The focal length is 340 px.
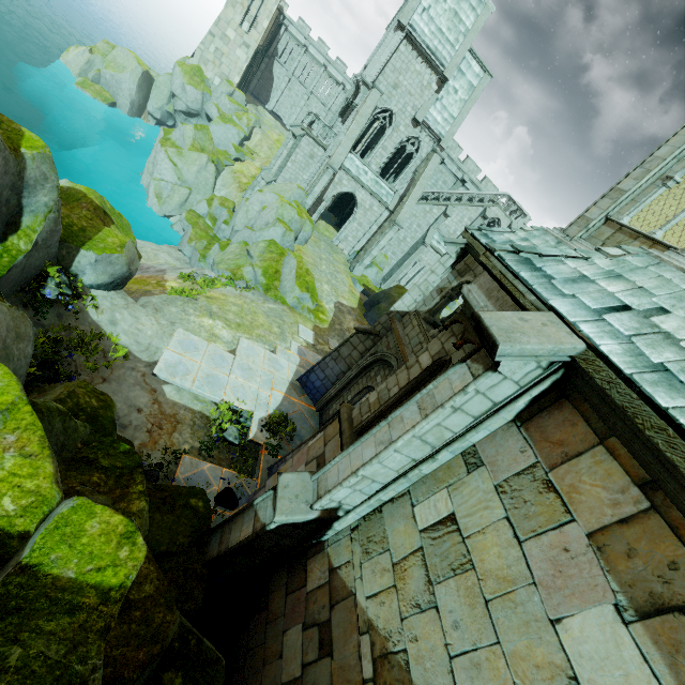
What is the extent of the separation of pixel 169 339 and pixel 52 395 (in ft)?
18.2

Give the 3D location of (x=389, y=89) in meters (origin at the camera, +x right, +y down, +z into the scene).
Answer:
(3.67, -19.95, 27.00)

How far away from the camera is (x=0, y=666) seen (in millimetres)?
2270

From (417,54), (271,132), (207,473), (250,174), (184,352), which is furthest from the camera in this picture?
(271,132)

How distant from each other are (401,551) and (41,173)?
9892mm

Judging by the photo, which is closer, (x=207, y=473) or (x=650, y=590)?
(x=650, y=590)

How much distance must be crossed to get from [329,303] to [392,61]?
19.5m

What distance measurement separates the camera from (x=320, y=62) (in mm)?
53719

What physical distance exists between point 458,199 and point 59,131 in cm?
4117

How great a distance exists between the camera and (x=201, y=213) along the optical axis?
30375mm

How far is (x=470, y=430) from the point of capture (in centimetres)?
444

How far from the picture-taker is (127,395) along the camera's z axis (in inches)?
365

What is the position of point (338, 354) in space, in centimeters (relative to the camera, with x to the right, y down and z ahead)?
(-14, 47, 1305)

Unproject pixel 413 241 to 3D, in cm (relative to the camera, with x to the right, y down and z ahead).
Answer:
(734, -1044, 3534)

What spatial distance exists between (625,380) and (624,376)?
38 cm

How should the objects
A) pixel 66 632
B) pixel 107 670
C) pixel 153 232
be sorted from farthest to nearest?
1. pixel 153 232
2. pixel 107 670
3. pixel 66 632

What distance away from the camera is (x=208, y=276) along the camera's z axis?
17.0 meters

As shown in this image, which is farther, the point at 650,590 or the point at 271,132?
the point at 271,132

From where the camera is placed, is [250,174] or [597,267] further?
[250,174]

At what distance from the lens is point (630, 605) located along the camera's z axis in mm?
2752

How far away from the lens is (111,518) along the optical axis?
3.43m

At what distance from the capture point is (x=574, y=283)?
4582 mm

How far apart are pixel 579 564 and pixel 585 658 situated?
67cm
